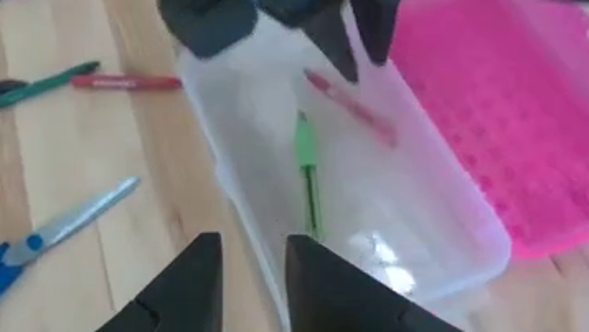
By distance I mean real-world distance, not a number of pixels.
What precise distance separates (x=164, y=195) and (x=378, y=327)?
0.30 metres

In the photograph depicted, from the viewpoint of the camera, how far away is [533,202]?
36.6 cm

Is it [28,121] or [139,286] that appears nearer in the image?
[139,286]

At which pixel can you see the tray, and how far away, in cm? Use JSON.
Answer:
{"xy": [334, 192], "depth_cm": 36.0}

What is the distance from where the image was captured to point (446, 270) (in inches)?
13.36

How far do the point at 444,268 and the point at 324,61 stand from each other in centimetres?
16.7

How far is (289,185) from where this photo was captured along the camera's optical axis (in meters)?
0.36

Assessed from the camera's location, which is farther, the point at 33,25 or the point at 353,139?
the point at 33,25

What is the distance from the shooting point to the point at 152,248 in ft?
1.11

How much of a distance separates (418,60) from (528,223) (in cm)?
13.6

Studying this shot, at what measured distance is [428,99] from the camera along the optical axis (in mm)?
397

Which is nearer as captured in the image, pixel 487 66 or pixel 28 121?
pixel 28 121

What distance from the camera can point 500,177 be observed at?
1.222 ft

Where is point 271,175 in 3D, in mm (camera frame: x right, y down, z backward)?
(-17, 7, -363)

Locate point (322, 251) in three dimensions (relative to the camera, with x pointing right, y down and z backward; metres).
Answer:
(0.005, 0.015, -0.099)

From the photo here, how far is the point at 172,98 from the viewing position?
1.284 feet

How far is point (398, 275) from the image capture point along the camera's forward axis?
33.7 centimetres

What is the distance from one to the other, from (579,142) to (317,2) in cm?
22.5
